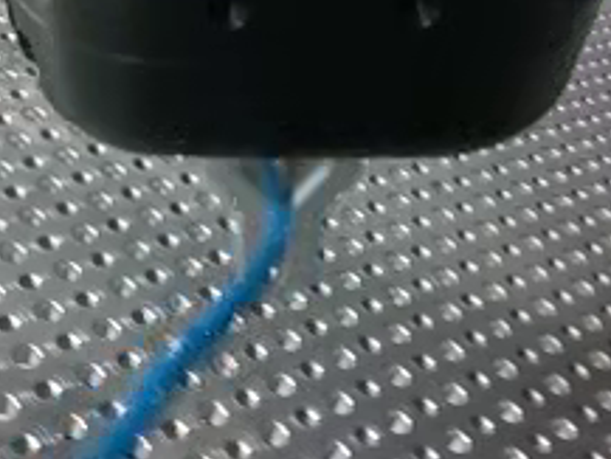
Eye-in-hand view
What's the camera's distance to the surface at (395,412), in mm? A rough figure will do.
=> Around 295mm
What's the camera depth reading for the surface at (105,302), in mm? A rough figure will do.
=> Around 287mm
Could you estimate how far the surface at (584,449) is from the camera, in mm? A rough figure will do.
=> Around 310mm
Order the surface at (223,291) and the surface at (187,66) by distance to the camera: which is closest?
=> The surface at (187,66)
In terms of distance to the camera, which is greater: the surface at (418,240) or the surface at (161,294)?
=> The surface at (418,240)
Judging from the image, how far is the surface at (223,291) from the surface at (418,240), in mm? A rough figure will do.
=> Around 100mm
